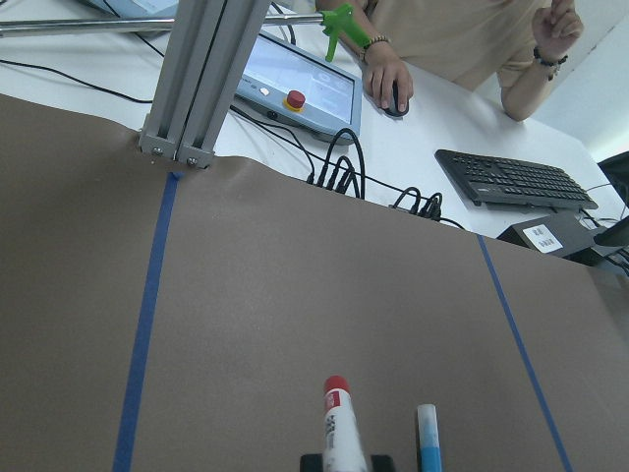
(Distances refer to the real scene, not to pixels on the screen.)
Measured point to point, the spot at (258, 338) and the spot at (476, 301) are 11 in apart.
Measured point to point, the spot at (382, 370) and the spot at (339, 433) are 8 in apart.
Measured point to point, the spot at (447, 398) and the spot at (87, 259) are 13 in apart.
From the look of it, the spot at (87, 259) is 13 in from the camera.
Depth-wise, of the spot at (339, 433) and the spot at (447, 398), the nearer is the spot at (339, 433).
Relative to the camera, the spot at (258, 338) sits at a depth of 14 in.
The spot at (382, 370) is at a depth of 16 in.
